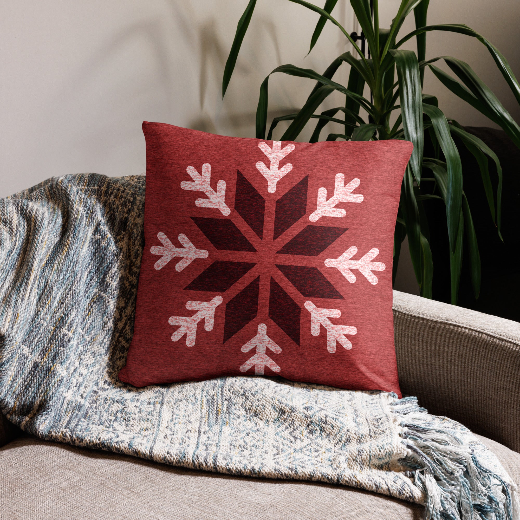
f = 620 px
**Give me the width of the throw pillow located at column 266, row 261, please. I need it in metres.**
0.420 metres

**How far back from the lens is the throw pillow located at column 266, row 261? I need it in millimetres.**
1023 millimetres

